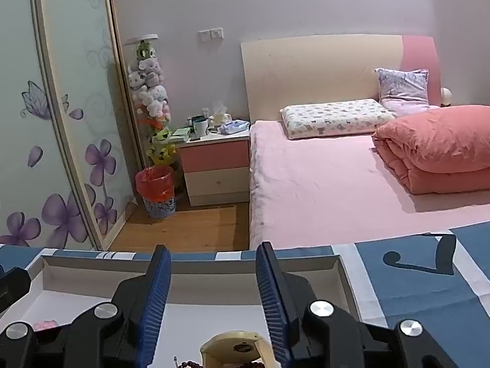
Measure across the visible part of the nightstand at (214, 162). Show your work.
Real size ~ 47.0 cm
Endpoints: (212, 132), (218, 203)
Size in pixels = sqrt((218 - 212)**2 + (203 - 132)**2) = 71 px
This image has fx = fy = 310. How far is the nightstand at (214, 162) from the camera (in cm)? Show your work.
Depth = focal length * real size / size in pixels = 310 * 47.0 / 71 = 205.2 cm
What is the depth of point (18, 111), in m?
1.12
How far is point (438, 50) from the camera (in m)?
1.72
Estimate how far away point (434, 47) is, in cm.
166.3
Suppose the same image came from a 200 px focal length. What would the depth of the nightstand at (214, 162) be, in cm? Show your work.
Depth = focal length * real size / size in pixels = 200 * 47.0 / 71 = 132.4 cm
